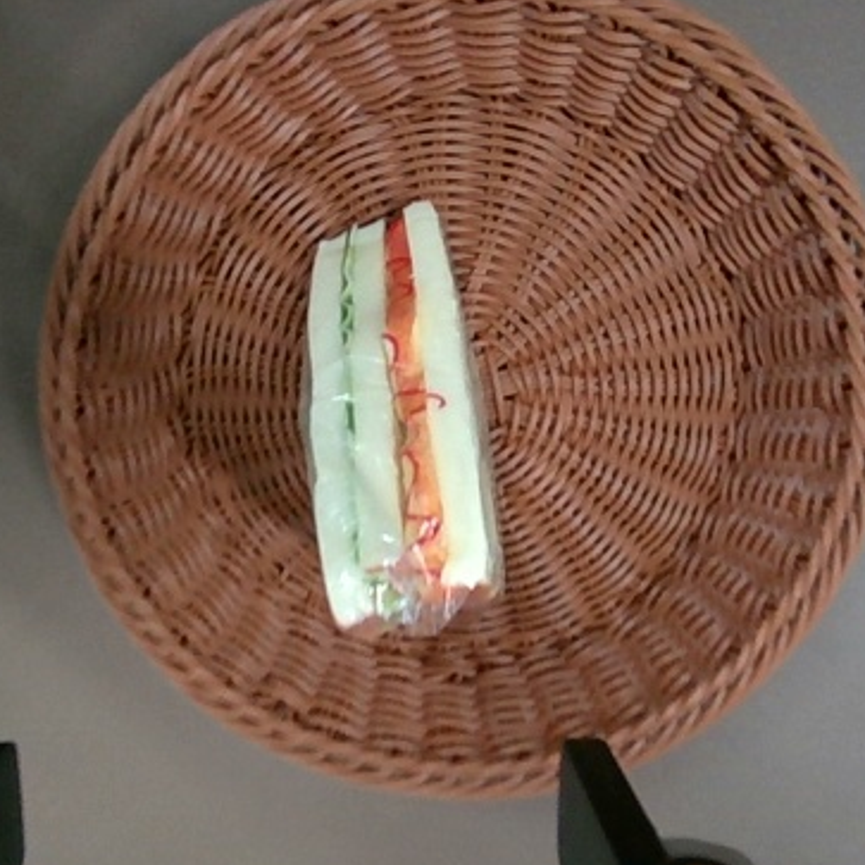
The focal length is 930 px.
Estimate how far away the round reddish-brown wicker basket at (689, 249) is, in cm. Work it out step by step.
Real span ≈ 29.0 cm
Edge pixels: (145, 645), (789, 100)
Span in pixels = √((789 − 145)² + (645 − 100)²) = 844 px
Depth = focal length × real span ÷ span in pixels = 930 × 29.0 ÷ 844 = 32.0 cm
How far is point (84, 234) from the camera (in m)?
0.31
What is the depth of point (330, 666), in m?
0.37
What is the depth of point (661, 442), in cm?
35.4
